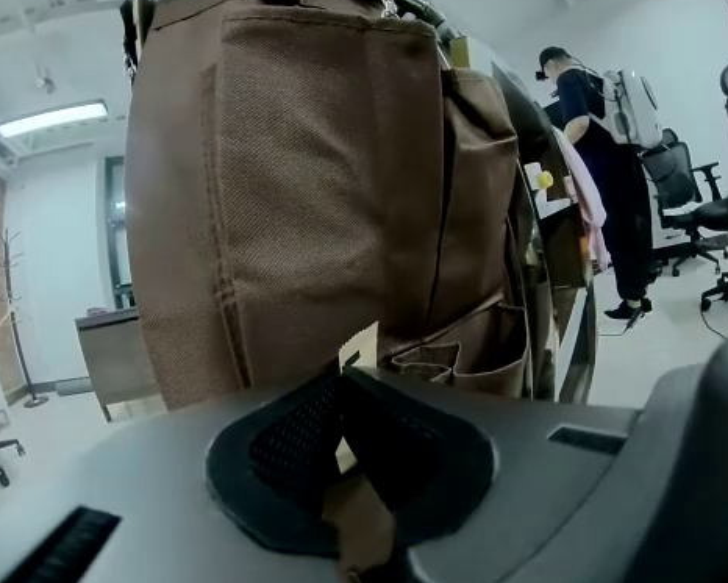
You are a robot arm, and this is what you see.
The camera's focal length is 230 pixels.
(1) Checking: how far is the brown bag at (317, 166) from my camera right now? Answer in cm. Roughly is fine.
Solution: approx. 9 cm
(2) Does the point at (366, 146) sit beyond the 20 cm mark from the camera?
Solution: no
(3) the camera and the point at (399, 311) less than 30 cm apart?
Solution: yes
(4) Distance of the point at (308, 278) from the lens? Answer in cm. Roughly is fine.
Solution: approx. 10 cm
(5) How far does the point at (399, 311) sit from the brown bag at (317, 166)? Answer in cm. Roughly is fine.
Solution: approx. 9 cm
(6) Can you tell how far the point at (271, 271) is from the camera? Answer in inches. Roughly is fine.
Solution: approx. 4 in
